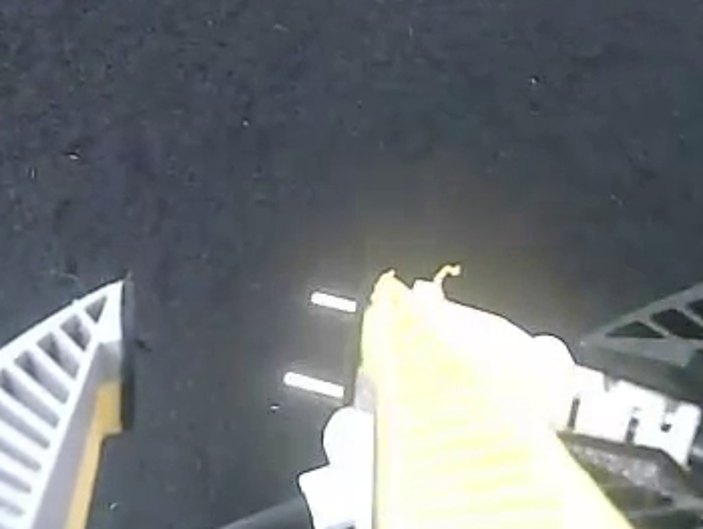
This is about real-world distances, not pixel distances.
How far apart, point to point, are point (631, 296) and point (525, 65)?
63 millimeters

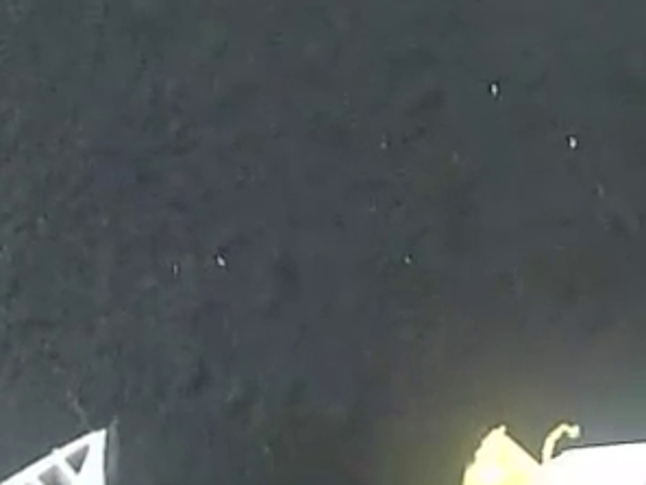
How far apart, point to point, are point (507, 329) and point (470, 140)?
50 millimeters

